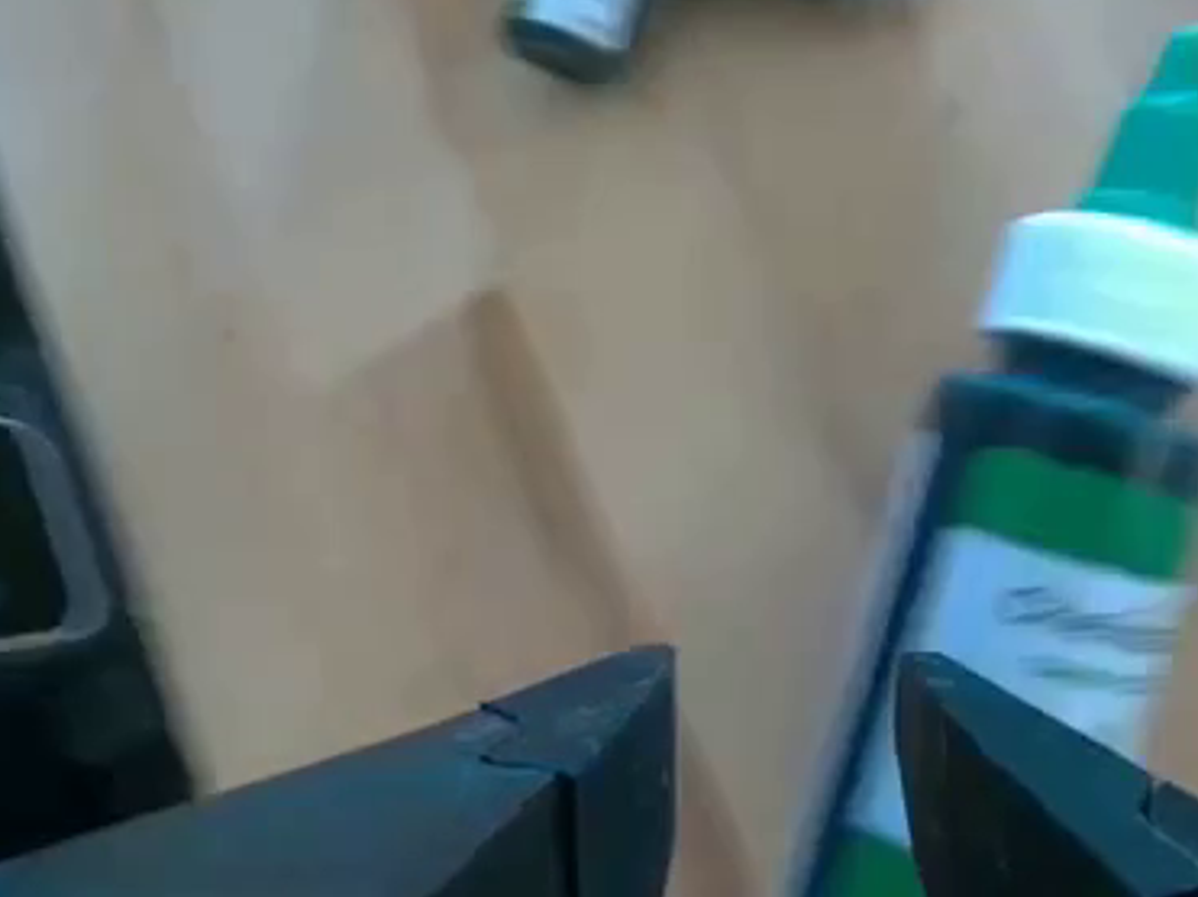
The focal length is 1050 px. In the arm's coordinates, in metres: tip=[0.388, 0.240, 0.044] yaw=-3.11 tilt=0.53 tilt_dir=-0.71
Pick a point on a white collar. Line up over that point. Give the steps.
White collar: at (1122, 292)
Spot straight below the gripper: (901, 635)
Error right in the image ≈ 0.030 m
Error up in the image ≈ 0.042 m
Image right, in the arm's axes = (cos(yaw), sin(yaw)) = (cos(-3.11), sin(-3.11)) = (-1.000, -0.032)
Image up, in the arm's axes = (-sin(yaw), cos(yaw)) = (0.032, -1.000)
Move = error right × image right + error up × image up = 0.030 × (-1.000, -0.032) + 0.042 × (0.032, -1.000) = (-0.029, -0.043) m
New position = tip + move = (0.388, 0.240) + (-0.029, -0.043) = (0.359, 0.197) m
Distance to move = √((-0.029)² + (-0.043)²) = 0.052 m
Lined up before the move (within 0.02 m)? 0.052 ≥ 0.02, so no
